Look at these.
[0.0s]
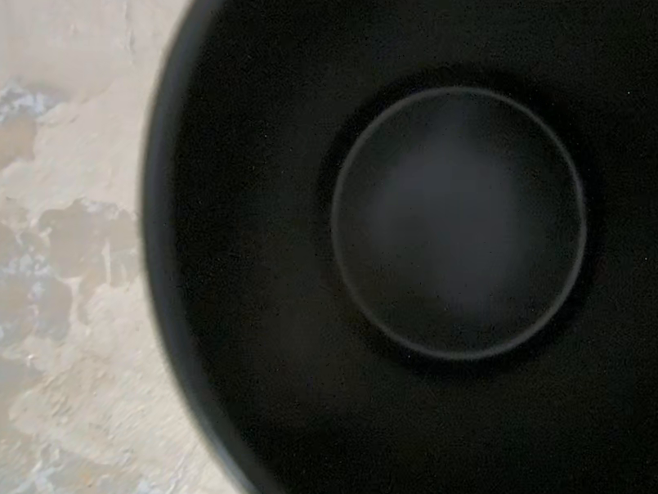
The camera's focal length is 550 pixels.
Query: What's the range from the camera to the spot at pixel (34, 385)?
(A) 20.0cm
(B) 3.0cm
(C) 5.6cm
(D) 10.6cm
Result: A
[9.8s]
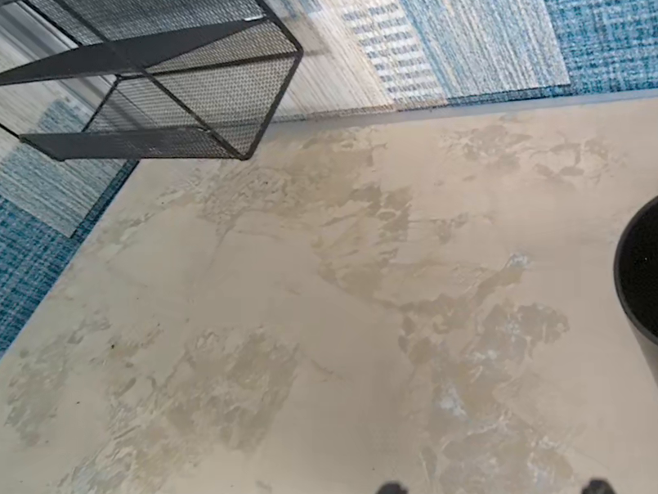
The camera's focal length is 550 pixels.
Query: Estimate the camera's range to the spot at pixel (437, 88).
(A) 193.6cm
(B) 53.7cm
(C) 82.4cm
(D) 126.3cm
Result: B
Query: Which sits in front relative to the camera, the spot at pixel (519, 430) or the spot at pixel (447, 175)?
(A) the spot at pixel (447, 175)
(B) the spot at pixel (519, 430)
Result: B
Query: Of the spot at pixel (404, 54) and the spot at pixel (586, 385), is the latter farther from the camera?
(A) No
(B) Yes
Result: A
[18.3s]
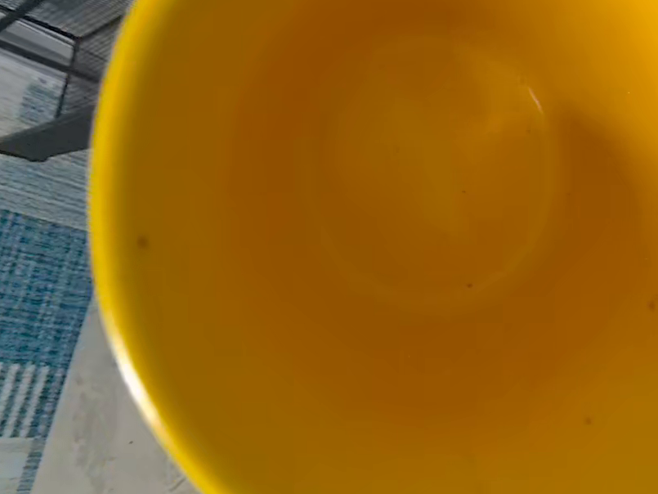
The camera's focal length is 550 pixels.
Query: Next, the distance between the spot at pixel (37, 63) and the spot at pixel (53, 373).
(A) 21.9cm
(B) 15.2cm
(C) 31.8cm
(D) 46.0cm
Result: C
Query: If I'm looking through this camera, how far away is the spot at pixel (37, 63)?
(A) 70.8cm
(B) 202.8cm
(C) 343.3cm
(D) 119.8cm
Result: A
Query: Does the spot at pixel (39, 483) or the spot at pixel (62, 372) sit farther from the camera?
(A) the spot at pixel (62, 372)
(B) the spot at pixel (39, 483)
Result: A
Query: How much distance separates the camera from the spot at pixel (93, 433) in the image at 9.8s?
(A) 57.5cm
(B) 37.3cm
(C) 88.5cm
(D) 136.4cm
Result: A
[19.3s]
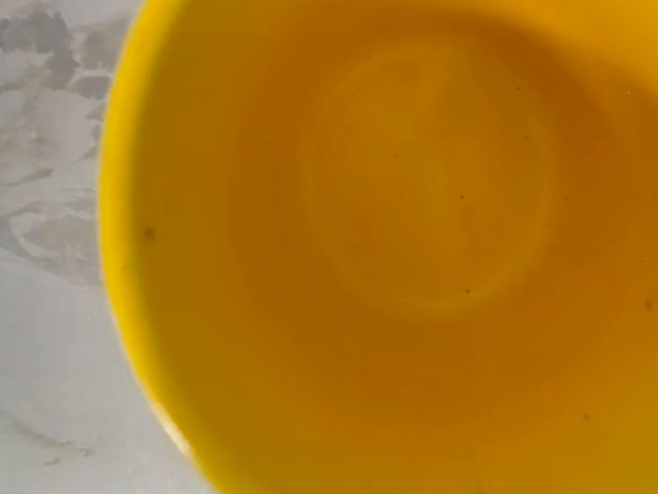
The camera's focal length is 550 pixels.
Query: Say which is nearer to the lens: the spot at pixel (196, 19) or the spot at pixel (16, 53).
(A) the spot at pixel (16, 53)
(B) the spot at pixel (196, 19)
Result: B
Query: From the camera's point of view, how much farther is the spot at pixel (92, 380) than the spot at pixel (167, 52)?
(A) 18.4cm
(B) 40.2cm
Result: A
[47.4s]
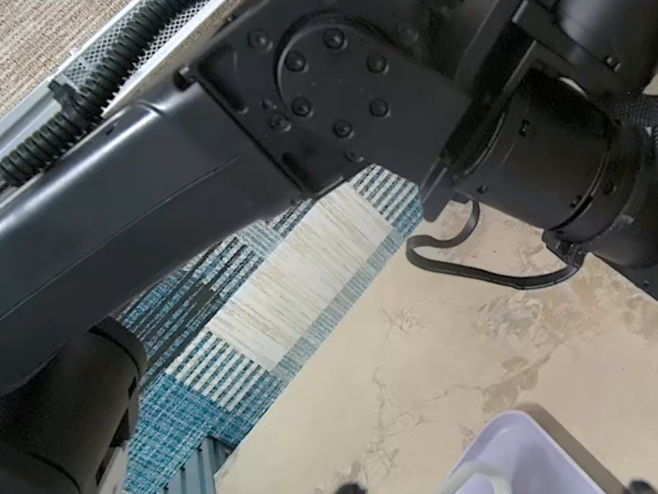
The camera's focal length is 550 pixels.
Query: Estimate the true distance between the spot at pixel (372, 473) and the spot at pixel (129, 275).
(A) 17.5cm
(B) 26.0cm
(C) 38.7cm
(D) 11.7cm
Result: C
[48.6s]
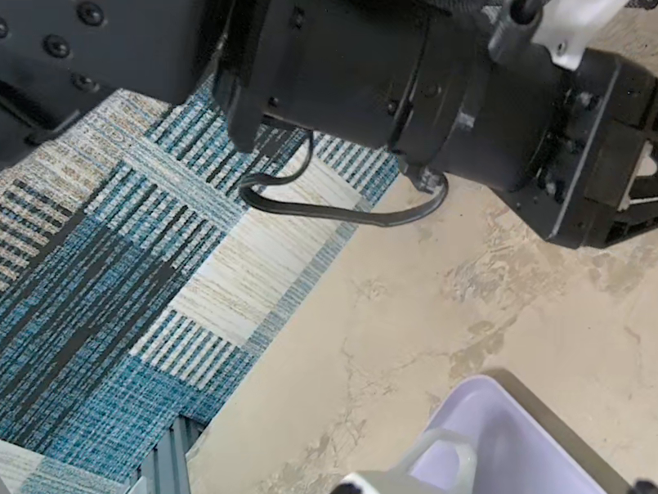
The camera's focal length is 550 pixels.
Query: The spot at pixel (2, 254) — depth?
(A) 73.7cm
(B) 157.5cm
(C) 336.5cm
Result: A
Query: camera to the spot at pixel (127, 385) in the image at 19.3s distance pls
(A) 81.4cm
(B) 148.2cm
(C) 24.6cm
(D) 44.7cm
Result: C
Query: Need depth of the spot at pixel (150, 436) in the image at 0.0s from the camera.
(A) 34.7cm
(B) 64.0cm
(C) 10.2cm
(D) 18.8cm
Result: D
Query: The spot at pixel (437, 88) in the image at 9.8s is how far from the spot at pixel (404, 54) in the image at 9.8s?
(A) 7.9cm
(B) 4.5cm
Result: B
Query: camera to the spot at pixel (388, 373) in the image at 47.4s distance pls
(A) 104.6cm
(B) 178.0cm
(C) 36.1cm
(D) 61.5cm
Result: D
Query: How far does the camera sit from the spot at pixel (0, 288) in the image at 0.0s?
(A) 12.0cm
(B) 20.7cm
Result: B
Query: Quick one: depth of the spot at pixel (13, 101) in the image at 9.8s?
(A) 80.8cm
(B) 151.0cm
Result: A
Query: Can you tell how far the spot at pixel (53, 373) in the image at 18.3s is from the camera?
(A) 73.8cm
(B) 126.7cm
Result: A
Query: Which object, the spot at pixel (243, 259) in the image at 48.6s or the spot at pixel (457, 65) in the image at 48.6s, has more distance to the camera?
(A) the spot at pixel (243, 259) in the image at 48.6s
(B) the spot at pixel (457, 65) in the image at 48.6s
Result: A
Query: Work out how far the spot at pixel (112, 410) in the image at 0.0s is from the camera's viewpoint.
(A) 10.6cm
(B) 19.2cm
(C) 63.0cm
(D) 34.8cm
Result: B
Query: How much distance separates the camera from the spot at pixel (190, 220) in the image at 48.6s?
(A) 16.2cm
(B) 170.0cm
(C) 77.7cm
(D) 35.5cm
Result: C
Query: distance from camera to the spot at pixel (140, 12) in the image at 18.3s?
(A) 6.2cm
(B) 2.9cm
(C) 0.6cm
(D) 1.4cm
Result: A
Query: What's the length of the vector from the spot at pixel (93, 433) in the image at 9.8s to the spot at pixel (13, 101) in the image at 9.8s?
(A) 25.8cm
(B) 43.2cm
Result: B
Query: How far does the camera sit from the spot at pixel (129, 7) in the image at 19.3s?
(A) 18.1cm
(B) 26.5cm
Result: B
